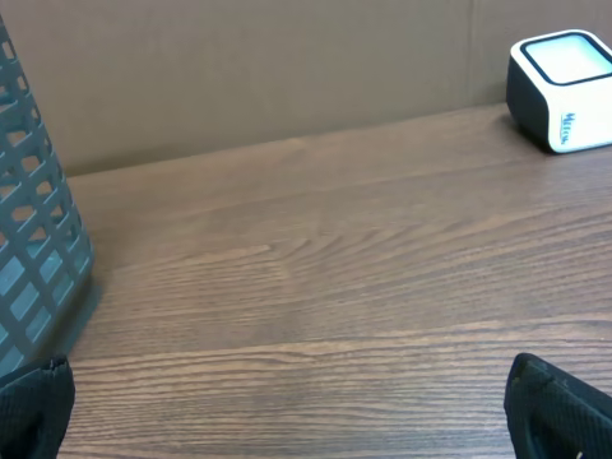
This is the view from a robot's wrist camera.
the surface at x=251, y=316-the surface at x=125, y=429 closer to camera ... The surface at x=125, y=429.
depth at the surface at x=502, y=272 ... 319 mm.
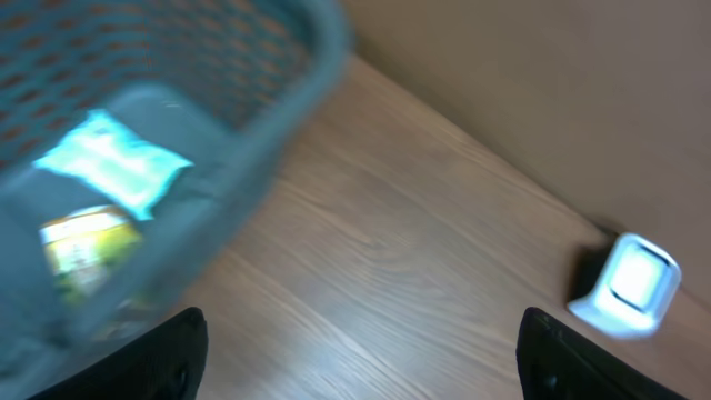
the surface at x=630, y=237-the surface at x=153, y=162 closer to camera ... The surface at x=153, y=162.
depth at the surface at x=383, y=251 ... 498 mm.
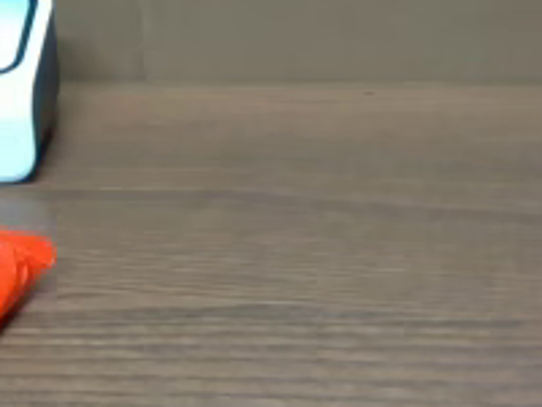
the surface at x=256, y=283-the surface at x=285, y=14 closer to camera ... The surface at x=256, y=283.
depth at the surface at x=31, y=302 ... 430 mm.
